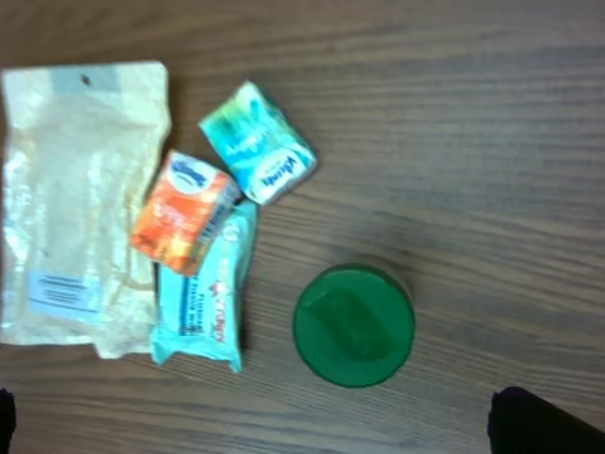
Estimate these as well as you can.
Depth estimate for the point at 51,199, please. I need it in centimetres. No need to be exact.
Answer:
36
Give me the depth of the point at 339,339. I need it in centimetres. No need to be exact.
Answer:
26
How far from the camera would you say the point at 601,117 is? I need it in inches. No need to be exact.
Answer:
12
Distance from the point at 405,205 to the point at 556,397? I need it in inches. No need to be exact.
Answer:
6
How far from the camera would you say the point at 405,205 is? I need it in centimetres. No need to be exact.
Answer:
34
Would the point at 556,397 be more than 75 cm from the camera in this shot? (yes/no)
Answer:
no
